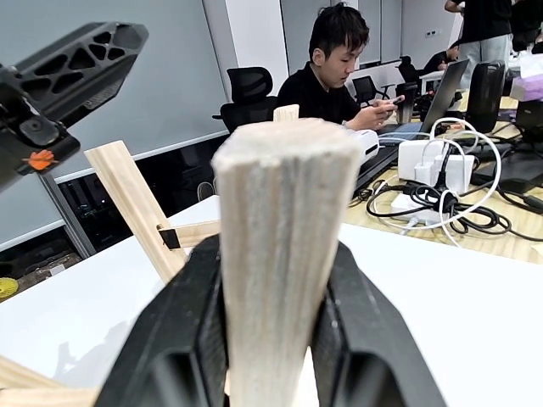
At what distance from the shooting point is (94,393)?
0.387 feet

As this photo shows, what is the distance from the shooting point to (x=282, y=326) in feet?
0.222

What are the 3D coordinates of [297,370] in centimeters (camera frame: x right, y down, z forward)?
(0.8, 4.5, 7.7)

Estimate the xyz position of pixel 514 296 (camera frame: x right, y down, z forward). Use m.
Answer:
(0.270, 0.085, 0.283)

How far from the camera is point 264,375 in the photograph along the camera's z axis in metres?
0.078

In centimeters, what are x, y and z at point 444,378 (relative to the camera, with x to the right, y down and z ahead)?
(15.3, 14.1, 22.7)

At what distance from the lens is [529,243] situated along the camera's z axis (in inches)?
14.35

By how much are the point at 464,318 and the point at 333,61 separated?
39.96 inches

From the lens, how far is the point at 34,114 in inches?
4.68

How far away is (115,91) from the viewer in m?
0.146

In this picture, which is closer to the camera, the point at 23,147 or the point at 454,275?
the point at 23,147

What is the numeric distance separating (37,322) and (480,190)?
80.8cm

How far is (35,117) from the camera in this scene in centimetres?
12.0

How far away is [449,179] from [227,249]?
53.8cm

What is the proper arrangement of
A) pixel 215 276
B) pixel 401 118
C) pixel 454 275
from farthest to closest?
1. pixel 401 118
2. pixel 454 275
3. pixel 215 276

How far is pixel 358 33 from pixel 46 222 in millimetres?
1576

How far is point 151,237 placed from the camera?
21.7cm

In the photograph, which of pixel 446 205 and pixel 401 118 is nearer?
pixel 446 205

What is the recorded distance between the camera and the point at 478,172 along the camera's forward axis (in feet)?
1.776

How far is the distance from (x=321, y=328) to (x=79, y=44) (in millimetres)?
158

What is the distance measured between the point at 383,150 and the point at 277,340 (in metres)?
0.799

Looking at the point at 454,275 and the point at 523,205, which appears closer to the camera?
the point at 454,275

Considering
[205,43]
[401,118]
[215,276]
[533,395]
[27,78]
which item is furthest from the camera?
[205,43]
